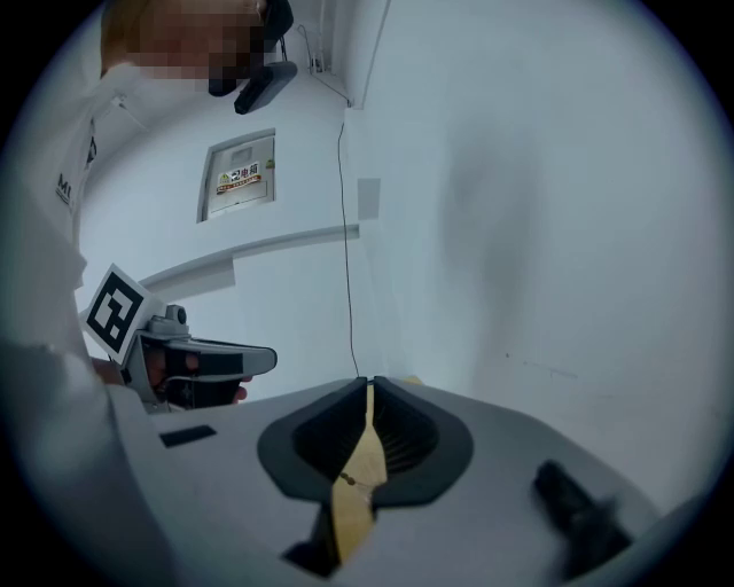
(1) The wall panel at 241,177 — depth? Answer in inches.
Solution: It's roughly 30.5 inches from the lens.
